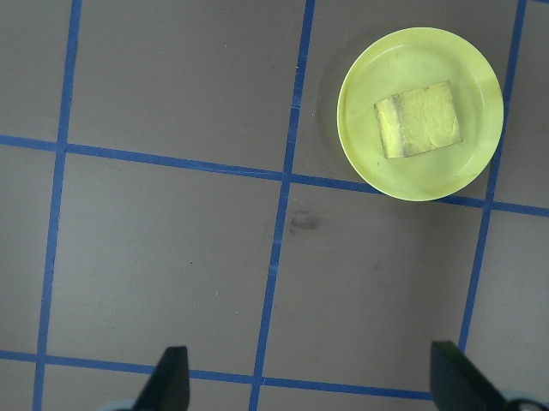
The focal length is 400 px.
I'd like the distance from the camera to the spot at <51, 229>. about 42.9cm
What's the camera's distance to the spot at <33, 156>? about 42.0cm
How far is the spot at <247, 38> from where the picture was taken? about 42.2cm
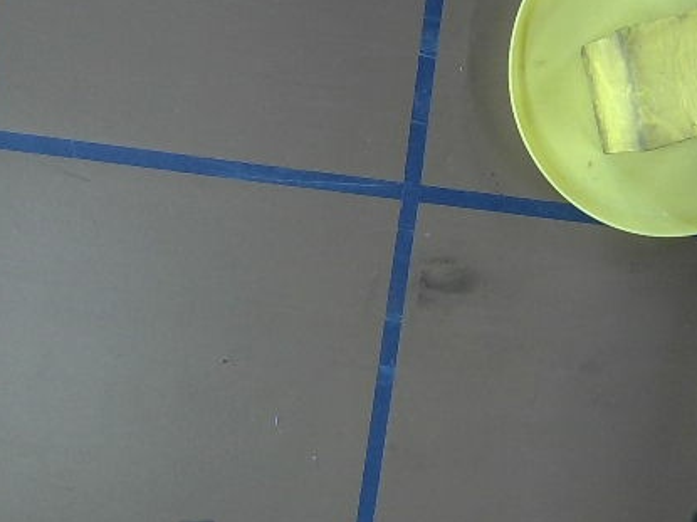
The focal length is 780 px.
I'd like the distance from the camera to the spot at <514, 408>. about 45.4cm
What's the camera's distance to the spot at <692, 234>? about 42.0cm
How far is the spot at <414, 519> from where the picture was taken? about 46.1cm
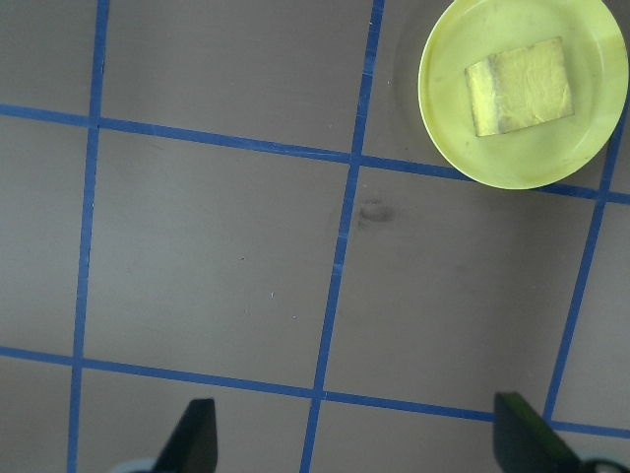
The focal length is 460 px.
I'd like the distance from the camera to the spot at <245, 24>. about 40.3cm
What's the camera's distance to the spot at <227, 407>? about 46.6cm
How far is the spot at <482, 177> from where the picture was taken? about 40.9cm
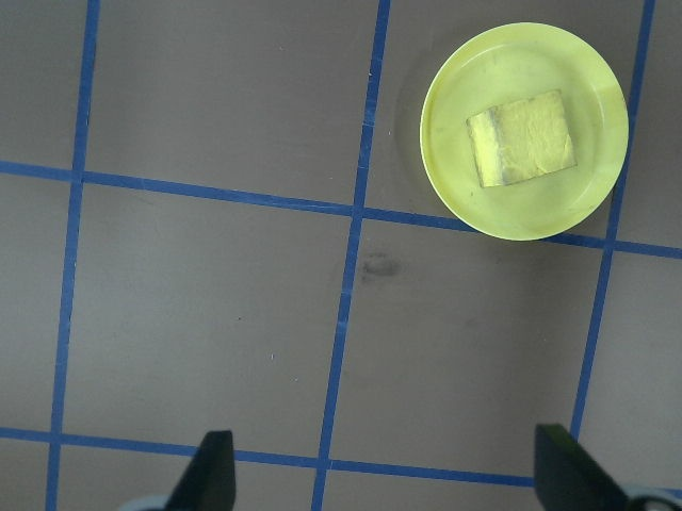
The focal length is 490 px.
I'd like the distance from the camera to the spot at <555, 276>. about 45.7cm
What's the camera's distance to the spot at <555, 133>? about 38.0cm
How far is the spot at <559, 152> from where the picture was taken? about 38.2cm
